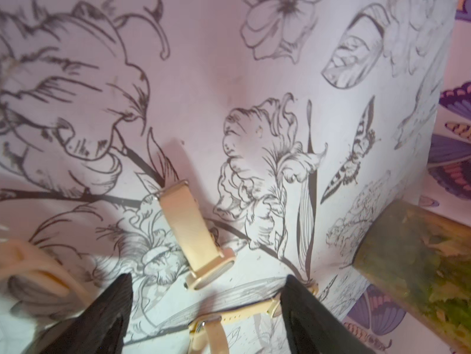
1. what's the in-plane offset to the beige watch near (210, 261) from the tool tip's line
right 0.0 inches / up 0.1 inches
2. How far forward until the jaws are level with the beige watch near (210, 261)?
about 0.5 inches
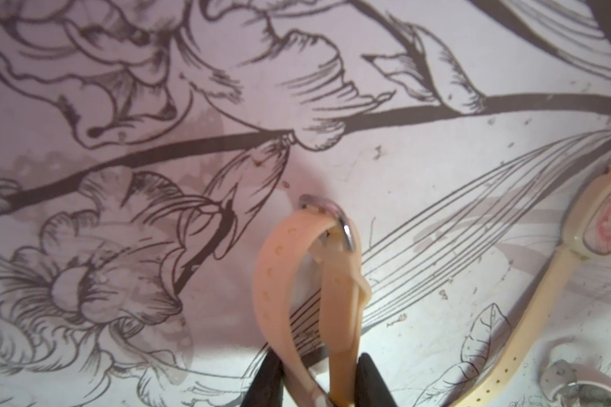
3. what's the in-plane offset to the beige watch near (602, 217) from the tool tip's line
right 4.7 inches / up 1.5 inches
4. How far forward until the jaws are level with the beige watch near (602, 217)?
about 1.4 inches
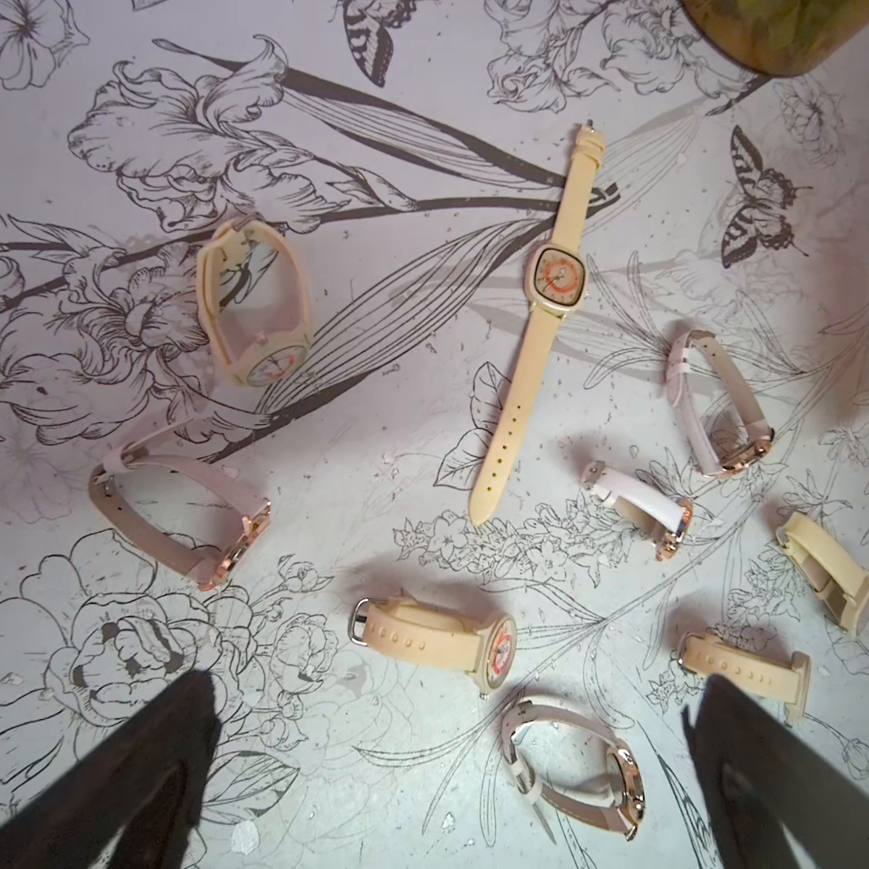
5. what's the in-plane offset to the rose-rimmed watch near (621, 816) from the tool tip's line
right 3.1 inches / down 6.7 inches
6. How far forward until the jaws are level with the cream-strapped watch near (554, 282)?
about 8.1 inches
